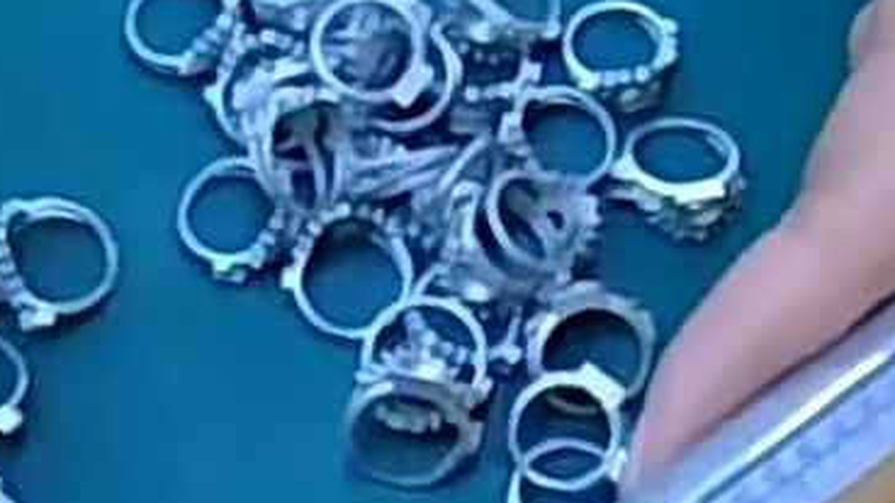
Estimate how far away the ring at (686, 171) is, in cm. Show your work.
Edge pixels: (609, 179), (745, 179)
True span ≈ 2.5 cm
Apparent span = 745 - 609 = 136 px
Focal length ≈ 1890 px
Depth = focal length × true span / apparent span = 1890 × 2.5 / 136 = 34.7 cm
